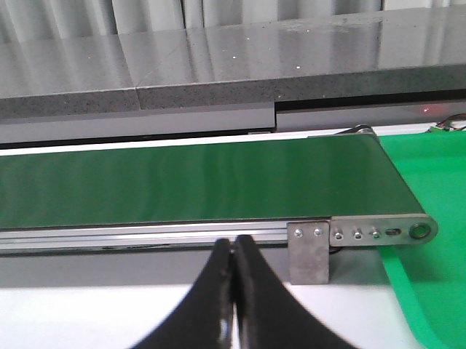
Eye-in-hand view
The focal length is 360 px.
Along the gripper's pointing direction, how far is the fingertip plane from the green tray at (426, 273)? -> 0.17 m
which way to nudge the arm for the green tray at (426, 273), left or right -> Right
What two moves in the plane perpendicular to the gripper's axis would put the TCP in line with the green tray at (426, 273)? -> 0.17 m to the right and 0.13 m down
